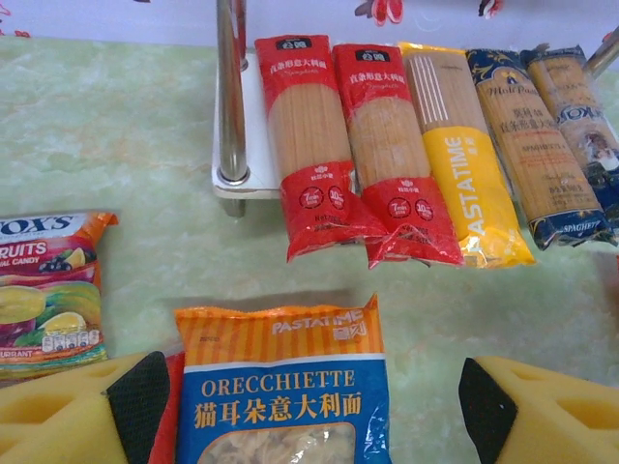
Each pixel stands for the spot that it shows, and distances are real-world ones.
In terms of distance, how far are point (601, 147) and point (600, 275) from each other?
15.2cm

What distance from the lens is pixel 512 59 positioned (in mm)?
481

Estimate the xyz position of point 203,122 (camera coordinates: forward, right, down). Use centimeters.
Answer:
(47.3, -13.2, -13.7)

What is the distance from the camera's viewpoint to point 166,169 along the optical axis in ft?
1.41

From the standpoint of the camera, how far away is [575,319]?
1.359 feet

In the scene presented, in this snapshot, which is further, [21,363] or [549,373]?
[21,363]

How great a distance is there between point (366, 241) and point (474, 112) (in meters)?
0.22

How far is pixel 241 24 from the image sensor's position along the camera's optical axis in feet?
1.27

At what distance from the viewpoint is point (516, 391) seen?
7.0cm

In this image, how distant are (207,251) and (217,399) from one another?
0.15m

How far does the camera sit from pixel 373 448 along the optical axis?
0.946ft

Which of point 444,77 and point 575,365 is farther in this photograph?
point 444,77

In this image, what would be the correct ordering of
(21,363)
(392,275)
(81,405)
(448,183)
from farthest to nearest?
(392,275)
(448,183)
(21,363)
(81,405)

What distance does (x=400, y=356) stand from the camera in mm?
364

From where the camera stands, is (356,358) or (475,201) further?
(475,201)

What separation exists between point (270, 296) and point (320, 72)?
0.785 feet

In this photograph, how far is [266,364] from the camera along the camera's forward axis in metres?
0.29

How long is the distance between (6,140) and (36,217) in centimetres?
13.7

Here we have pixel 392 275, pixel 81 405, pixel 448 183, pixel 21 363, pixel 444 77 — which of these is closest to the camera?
pixel 81 405

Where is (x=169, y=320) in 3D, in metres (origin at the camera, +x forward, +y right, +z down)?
(0.349, -0.129, 0.082)

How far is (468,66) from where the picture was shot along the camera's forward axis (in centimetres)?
46.6

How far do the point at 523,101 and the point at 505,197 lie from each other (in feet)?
0.49

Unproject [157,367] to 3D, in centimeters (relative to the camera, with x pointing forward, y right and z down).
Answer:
(8.8, -3.5, 3.2)
